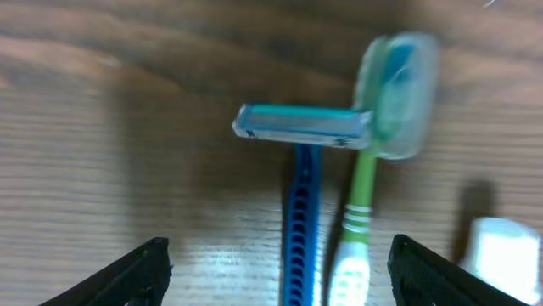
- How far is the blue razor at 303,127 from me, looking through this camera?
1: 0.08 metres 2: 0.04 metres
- 1
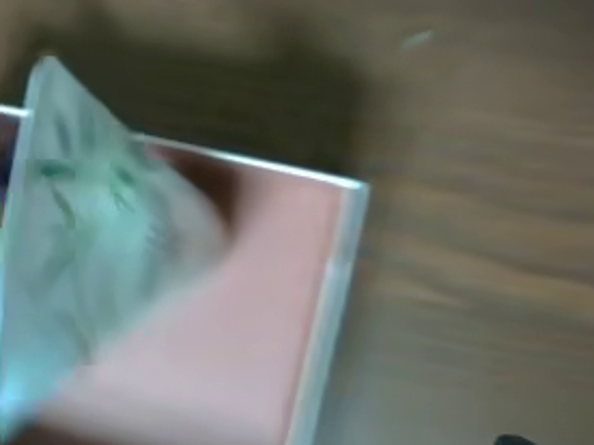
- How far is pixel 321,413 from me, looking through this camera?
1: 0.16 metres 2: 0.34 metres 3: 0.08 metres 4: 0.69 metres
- 2
